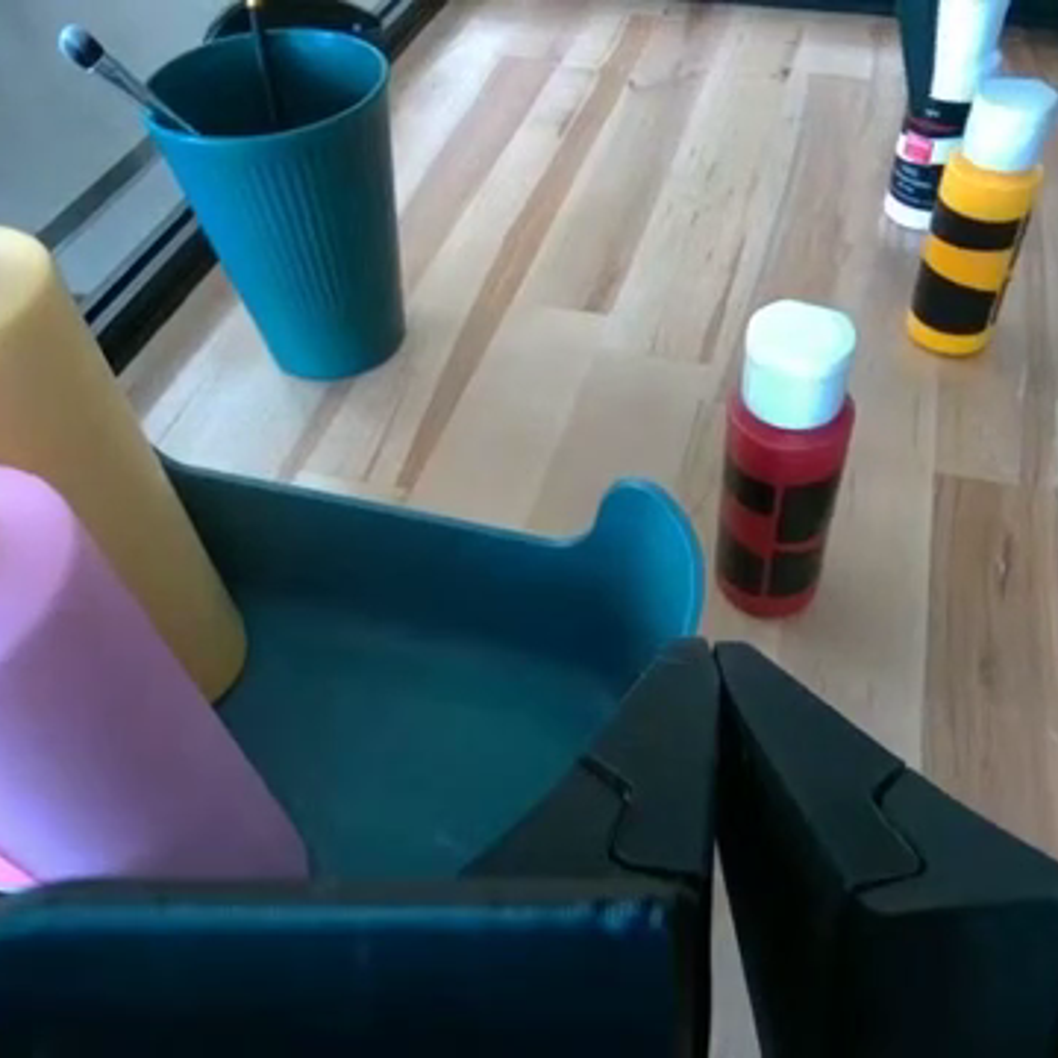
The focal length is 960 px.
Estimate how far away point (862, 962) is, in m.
0.057
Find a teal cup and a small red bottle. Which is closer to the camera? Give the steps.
Teal cup: at (283, 180), depth ≈ 30.1 cm
Small red bottle: at (792, 409), depth ≈ 23.6 cm
Depths: 23.6 < 30.1
Answer: small red bottle
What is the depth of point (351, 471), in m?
0.343
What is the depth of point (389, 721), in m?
0.274
